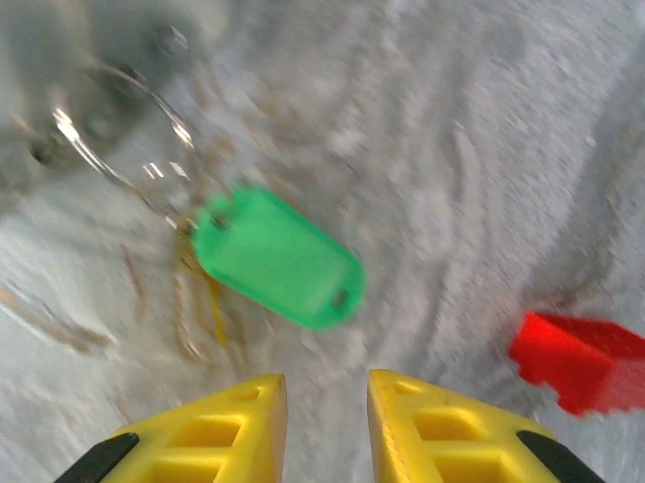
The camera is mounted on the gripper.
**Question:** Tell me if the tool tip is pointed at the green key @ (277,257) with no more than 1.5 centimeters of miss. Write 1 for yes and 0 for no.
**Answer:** 0

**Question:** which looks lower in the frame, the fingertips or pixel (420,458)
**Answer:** pixel (420,458)

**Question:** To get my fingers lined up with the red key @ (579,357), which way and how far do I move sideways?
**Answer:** 8 centimeters right

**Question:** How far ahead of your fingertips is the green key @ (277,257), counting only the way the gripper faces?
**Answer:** ~1 centimeter

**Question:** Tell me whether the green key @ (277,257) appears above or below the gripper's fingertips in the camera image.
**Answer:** above

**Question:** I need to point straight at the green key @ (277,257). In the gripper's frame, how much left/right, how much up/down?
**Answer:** 1 centimeter left, 3 centimeters up

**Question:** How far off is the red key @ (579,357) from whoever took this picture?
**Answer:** ~13 centimeters

